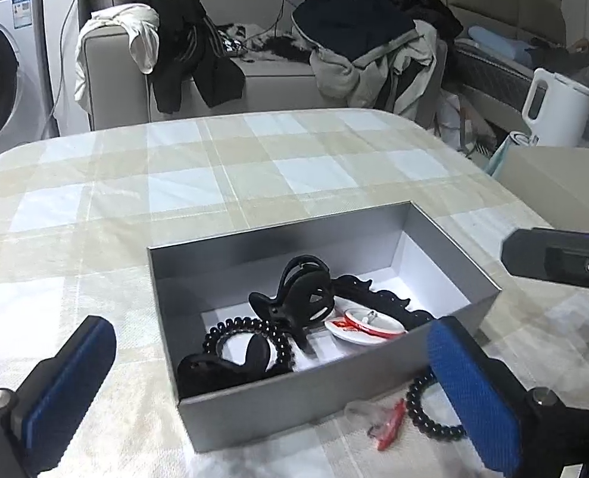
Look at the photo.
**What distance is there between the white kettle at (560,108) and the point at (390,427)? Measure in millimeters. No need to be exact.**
It comes to 932 mm.

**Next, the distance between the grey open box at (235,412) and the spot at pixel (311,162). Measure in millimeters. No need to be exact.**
They're about 327 mm apart.

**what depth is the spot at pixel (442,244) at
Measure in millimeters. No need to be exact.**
The spot at pixel (442,244) sits about 231 mm away.

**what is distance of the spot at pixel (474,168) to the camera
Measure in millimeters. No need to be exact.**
Maybe 466 mm.

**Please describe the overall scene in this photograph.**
A box holding several small accessories, most of them black, rests on a table covered with a cloth, and a few more small items lie beside it. Parts of a gripper with blue pads are visible at the edges of the view. In the background, clothes are draped over a seat, and a white kettle stands at the right.

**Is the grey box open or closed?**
Open

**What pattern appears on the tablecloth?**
The tablecloth has a checked pattern in beige and white.

